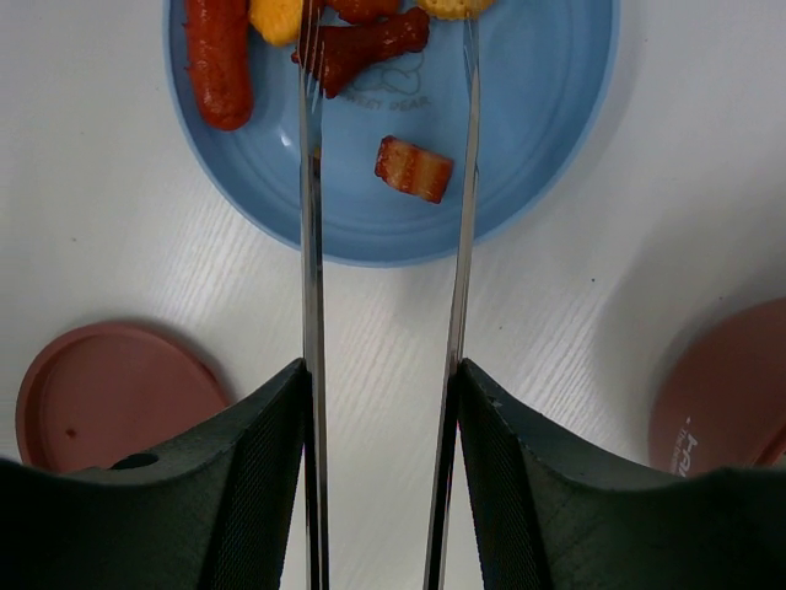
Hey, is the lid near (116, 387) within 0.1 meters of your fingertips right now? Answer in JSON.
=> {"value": false}
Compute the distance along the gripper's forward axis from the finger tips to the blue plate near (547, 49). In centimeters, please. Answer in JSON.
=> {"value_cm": 14.5}
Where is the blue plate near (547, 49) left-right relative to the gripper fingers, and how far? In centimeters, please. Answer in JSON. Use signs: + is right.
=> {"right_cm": 7.4}
